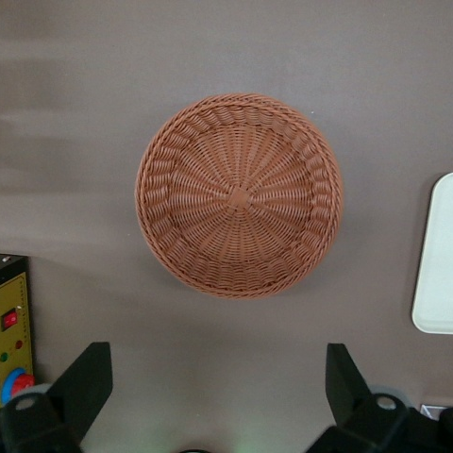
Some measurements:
From the camera's perspective on the wrist, up or down to point at the round reddish-brown basket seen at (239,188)? -> To face the round reddish-brown basket head-on, the arm should shift in its camera frame up.
